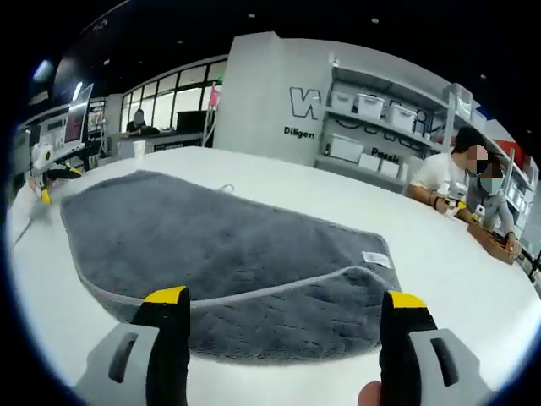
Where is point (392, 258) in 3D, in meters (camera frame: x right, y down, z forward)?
(0.200, 0.085, 0.269)

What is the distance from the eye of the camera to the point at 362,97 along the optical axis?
1.45 metres

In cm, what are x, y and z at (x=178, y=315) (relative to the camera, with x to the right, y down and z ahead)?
(-5.3, 5.4, 7.1)

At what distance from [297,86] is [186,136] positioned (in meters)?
1.82

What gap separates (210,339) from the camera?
0.369 feet

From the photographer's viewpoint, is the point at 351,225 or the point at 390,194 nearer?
the point at 351,225

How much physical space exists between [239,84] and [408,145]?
2676 mm

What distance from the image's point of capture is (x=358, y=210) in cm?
45.3

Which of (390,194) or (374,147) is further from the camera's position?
(374,147)

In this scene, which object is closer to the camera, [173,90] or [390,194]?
[390,194]

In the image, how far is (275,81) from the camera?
84.63 inches

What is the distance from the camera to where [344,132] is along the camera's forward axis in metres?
2.20

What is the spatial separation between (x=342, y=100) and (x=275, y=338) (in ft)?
7.18

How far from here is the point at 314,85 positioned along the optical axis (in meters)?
2.07

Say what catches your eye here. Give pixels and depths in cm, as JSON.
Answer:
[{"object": "towel", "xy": [220, 237], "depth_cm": 24.4}, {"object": "white label", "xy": [376, 257], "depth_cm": 25.6}]

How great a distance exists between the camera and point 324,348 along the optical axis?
121mm

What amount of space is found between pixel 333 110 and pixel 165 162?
5.629 ft

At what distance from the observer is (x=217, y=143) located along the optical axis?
2662 mm
